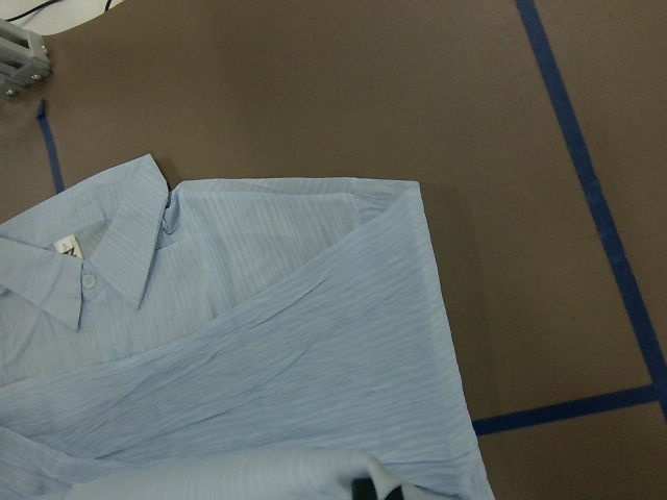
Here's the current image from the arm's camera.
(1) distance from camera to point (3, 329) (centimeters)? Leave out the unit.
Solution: 44.6
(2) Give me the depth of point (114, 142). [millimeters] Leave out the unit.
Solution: 413
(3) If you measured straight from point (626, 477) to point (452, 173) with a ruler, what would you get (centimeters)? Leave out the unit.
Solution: 20.9
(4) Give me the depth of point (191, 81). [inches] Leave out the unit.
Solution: 15.3
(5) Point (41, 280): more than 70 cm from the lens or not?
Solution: No.
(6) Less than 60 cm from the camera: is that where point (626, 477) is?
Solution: Yes.
